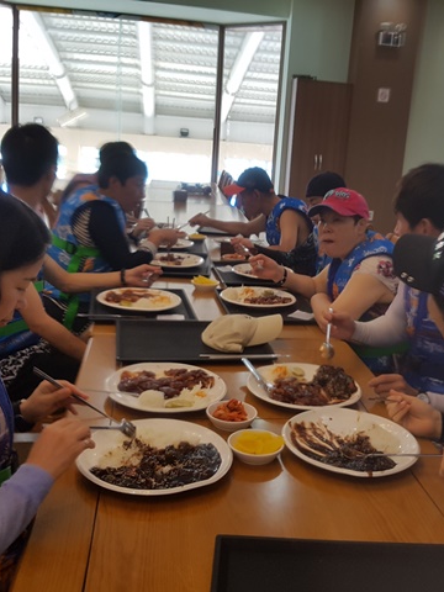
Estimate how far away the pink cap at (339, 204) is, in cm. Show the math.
Endpoints: (309, 209), (369, 213)
Real span: about 22.2 cm
Apparent span = sqrt((369 - 309)^2 + (213 - 209)^2) = 60 px
Focal length: about 590 px
Depth = focal length * real span / apparent span = 590 * 22.2 / 60 = 218.3 cm
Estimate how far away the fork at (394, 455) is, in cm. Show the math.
Endpoints: (347, 456), (442, 454)
Real span: about 16.8 cm
Apparent span = sqrt((442 - 347)^2 + (456 - 454)^2) = 95 px
Depth = focal length * real span / apparent span = 590 * 16.8 / 95 = 104.3 cm
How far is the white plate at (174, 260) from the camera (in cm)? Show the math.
Endpoints: (152, 260), (204, 260)
Real span: about 23.1 cm
Apparent span = 204 - 152 = 52 px
Depth = focal length * real span / apparent span = 590 * 23.1 / 52 = 262.1 cm
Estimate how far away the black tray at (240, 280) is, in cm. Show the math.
Endpoints: (215, 266), (270, 286)
Real span: about 24.6 cm
Apparent span = sqrt((270 - 215)^2 + (286 - 266)^2) = 59 px
Depth = focal length * real span / apparent span = 590 * 24.6 / 59 = 246.0 cm
